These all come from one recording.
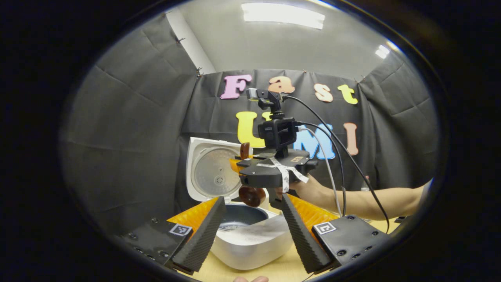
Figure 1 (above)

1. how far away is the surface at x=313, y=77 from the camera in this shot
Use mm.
1004 millimetres
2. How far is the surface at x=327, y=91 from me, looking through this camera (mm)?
927 millimetres
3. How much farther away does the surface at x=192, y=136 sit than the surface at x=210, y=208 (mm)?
864 millimetres
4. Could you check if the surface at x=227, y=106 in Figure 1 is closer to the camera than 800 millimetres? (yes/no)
No
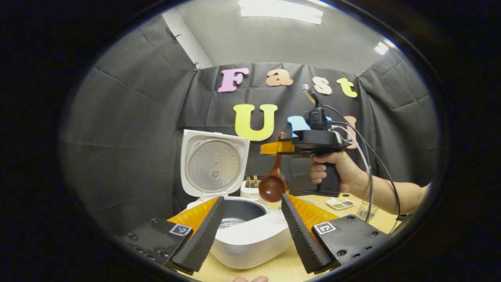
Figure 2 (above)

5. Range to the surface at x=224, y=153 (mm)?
427 millimetres
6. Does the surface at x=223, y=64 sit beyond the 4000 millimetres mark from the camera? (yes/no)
No
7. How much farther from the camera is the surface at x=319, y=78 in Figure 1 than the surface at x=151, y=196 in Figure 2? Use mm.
390 millimetres
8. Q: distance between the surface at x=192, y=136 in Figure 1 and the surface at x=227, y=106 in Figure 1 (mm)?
410 millimetres
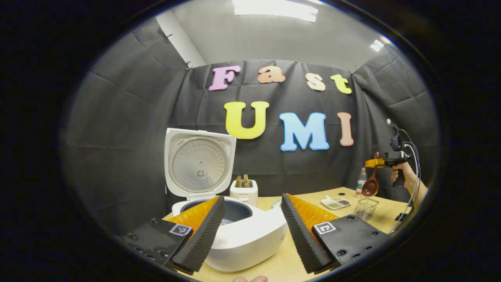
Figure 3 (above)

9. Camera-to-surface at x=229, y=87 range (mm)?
964 millimetres
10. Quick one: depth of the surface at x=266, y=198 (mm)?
806 millimetres
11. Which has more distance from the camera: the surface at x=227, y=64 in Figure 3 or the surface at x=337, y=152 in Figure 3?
The surface at x=227, y=64 in Figure 3
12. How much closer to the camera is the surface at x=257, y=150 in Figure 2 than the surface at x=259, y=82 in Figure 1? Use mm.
173 millimetres
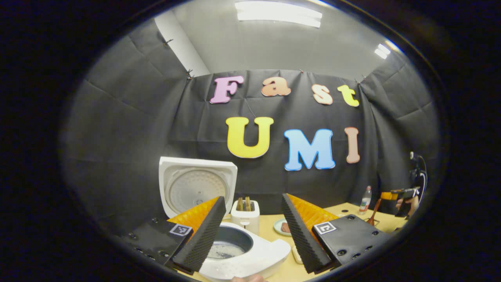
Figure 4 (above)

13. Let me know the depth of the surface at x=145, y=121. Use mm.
634 millimetres
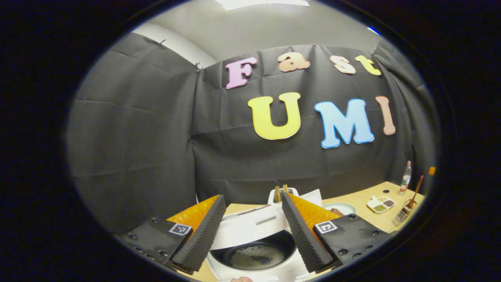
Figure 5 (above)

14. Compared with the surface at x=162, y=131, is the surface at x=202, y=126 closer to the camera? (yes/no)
No
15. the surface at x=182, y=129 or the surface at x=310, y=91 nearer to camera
The surface at x=310, y=91
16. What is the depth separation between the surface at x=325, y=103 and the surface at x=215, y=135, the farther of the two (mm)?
229 millimetres
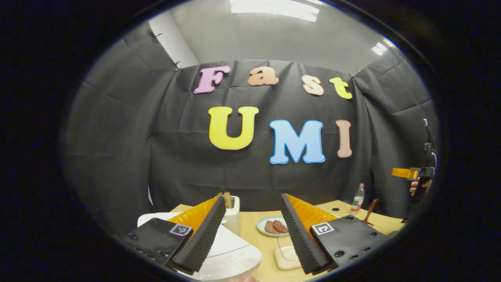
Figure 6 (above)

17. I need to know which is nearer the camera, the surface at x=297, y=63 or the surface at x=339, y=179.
The surface at x=339, y=179
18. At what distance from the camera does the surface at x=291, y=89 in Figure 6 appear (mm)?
824 millimetres
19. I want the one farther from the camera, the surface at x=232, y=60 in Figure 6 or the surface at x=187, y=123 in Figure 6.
The surface at x=232, y=60 in Figure 6
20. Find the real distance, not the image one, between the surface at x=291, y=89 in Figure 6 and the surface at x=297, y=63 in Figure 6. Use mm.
406 millimetres
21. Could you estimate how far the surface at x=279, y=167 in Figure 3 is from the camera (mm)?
848 millimetres
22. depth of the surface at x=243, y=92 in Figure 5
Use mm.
829 millimetres
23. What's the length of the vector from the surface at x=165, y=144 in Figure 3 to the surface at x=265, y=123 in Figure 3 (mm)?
703 millimetres
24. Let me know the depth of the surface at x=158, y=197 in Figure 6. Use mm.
711 millimetres
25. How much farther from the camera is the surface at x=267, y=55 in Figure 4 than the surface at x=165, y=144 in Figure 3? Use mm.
1402 millimetres
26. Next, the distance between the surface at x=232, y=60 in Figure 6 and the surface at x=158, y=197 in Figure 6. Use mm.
1511 millimetres
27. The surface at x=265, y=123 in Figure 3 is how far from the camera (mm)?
880 millimetres
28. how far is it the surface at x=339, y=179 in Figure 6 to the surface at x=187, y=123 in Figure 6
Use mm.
1215 millimetres
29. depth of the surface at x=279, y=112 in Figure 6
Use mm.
798 millimetres
